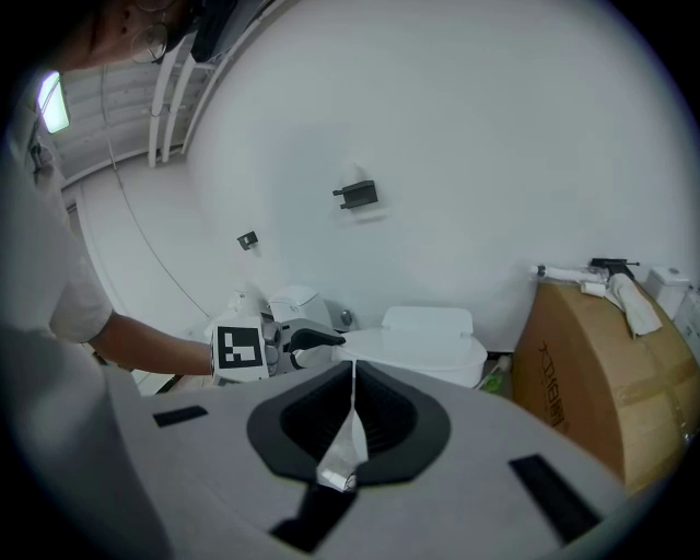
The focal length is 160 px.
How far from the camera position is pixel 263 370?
166 mm

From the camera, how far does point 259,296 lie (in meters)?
1.876

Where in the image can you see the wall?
(536, 208)

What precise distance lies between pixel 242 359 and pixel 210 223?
2.442 metres

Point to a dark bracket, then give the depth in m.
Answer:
(357, 195), 0.696 m

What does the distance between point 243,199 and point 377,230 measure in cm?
117.2

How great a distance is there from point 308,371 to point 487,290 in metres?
0.876

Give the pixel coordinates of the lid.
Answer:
(409,350)

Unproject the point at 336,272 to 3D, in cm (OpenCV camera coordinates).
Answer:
(-11.2, -6.3, 106.3)

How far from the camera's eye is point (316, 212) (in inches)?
35.20

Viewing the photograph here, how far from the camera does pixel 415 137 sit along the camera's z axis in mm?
496

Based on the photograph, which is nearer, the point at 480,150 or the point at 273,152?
the point at 480,150

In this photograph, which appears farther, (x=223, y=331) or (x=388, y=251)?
(x=388, y=251)

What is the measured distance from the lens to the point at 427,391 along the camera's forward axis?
0.069m

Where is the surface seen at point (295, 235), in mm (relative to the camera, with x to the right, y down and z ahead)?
(-392, -319, 1065)

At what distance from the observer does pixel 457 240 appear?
629 millimetres

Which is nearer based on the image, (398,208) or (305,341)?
(305,341)

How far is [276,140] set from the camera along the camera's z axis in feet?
2.445

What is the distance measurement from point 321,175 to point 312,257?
0.523 meters

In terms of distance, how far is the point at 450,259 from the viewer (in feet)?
2.254
